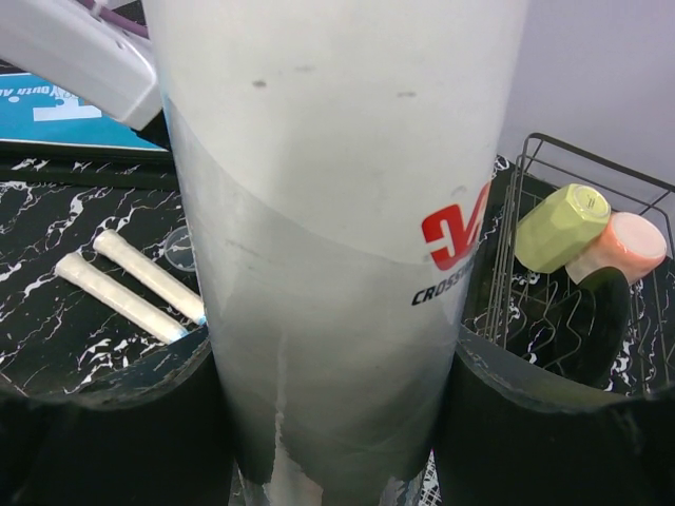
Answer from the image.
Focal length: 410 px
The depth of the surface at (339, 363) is 7.6 cm.
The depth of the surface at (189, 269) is 49.9 cm.
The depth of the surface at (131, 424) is 6.3 cm.
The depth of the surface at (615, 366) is 53.8 cm.
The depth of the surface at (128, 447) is 6.2 cm.
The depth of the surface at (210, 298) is 8.3 cm.
